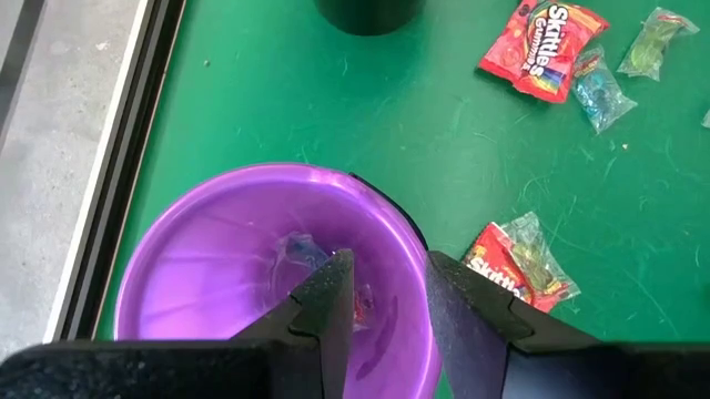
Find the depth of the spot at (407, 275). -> ~7.4 inches
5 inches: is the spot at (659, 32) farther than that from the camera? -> Yes
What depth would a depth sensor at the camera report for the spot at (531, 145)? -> ~12.3 inches
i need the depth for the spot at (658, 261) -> ~11.9 inches
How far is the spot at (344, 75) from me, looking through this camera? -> ~12.8 inches
